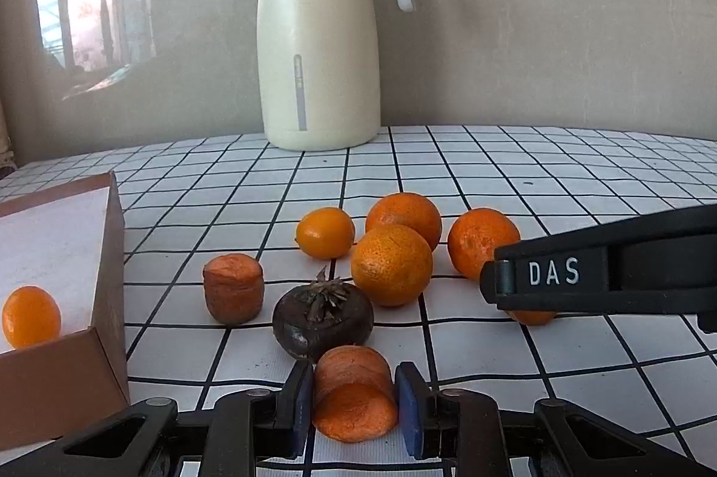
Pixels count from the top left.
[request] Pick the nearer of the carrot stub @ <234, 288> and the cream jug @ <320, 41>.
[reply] the carrot stub
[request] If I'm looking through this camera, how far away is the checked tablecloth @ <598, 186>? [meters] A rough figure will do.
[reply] 0.36 m
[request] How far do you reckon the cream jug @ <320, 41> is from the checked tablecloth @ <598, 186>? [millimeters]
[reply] 296 mm
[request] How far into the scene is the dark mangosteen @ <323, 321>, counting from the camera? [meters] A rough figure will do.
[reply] 0.18 m
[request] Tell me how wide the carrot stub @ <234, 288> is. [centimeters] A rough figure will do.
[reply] 3 cm
